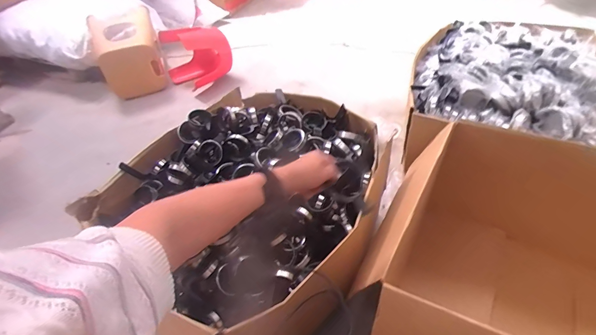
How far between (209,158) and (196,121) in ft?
0.378

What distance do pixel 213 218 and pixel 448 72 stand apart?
2.554ft

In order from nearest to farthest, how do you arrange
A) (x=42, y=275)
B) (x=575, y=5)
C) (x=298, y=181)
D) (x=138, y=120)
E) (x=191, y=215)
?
(x=42, y=275) → (x=191, y=215) → (x=298, y=181) → (x=138, y=120) → (x=575, y=5)

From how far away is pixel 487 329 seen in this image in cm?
50.3

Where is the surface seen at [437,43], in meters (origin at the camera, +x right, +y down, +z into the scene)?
(0.494, -0.442, 1.169)

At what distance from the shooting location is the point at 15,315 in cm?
13.9

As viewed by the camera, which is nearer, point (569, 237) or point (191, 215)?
point (191, 215)

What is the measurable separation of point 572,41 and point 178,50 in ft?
6.419

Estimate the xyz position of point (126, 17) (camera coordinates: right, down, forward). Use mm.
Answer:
(-990, -862, 1898)

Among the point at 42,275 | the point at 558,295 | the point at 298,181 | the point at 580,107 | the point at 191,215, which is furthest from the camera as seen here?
the point at 558,295

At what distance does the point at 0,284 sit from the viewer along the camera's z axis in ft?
0.491

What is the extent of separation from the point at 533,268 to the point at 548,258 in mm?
46

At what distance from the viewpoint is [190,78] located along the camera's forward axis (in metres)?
1.806

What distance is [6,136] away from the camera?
5.162 feet

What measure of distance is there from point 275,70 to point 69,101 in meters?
1.132

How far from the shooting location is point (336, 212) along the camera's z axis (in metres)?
0.838

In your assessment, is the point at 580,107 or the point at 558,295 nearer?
the point at 580,107

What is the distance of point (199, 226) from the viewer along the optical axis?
0.403m

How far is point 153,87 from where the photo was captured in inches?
79.68

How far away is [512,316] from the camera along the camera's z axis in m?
0.916

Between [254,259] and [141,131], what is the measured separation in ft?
3.678

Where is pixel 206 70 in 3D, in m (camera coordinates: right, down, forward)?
(-0.505, -0.538, 1.829)

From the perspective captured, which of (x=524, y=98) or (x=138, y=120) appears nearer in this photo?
(x=524, y=98)
